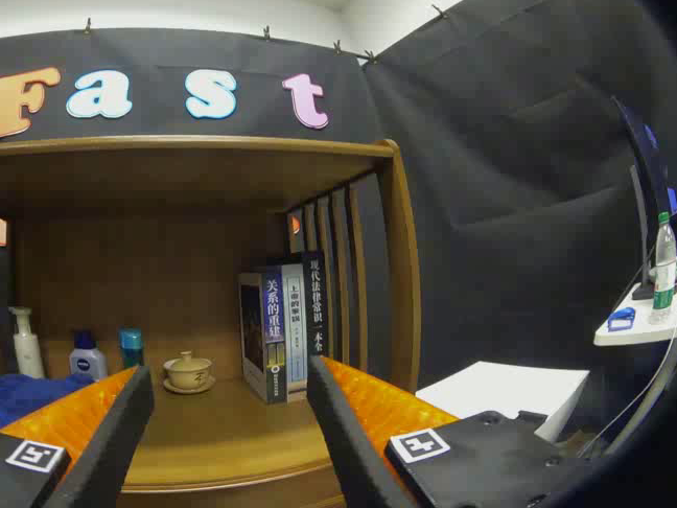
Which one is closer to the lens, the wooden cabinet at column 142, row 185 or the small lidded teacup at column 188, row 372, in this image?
the wooden cabinet
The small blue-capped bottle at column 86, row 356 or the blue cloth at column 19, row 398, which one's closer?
the blue cloth
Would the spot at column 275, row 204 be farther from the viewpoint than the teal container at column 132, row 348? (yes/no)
yes
